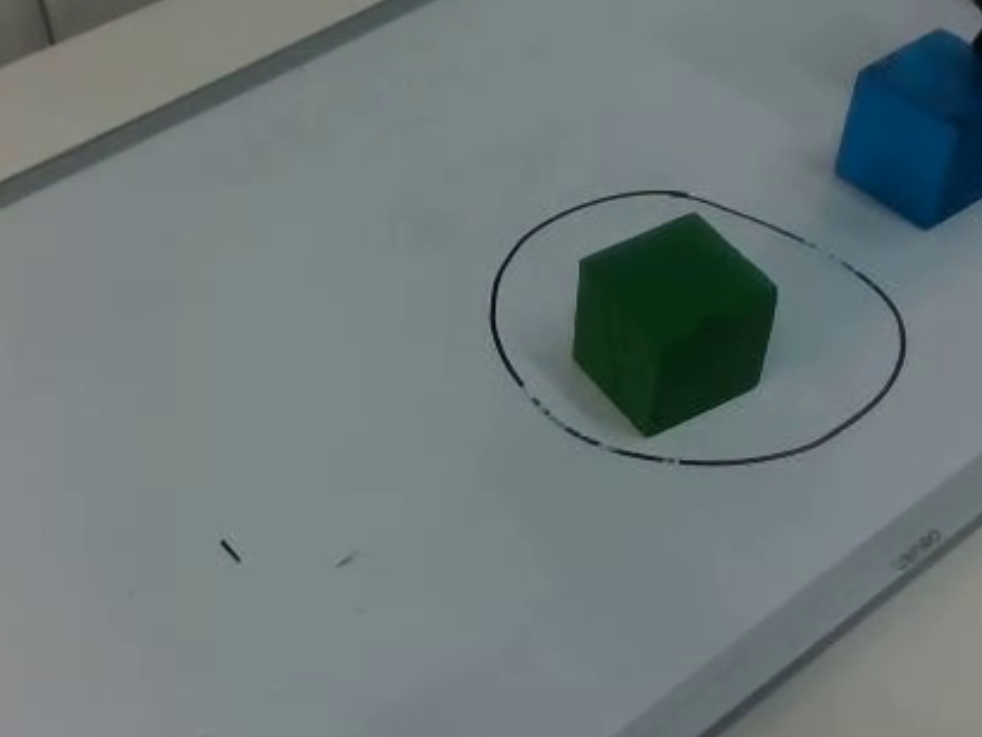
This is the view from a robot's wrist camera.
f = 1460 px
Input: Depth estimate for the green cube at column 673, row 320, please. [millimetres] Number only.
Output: 494
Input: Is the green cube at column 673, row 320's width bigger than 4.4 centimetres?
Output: yes
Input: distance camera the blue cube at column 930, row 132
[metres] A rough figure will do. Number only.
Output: 0.58
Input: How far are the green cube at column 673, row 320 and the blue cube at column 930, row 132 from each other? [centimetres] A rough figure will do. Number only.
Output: 17
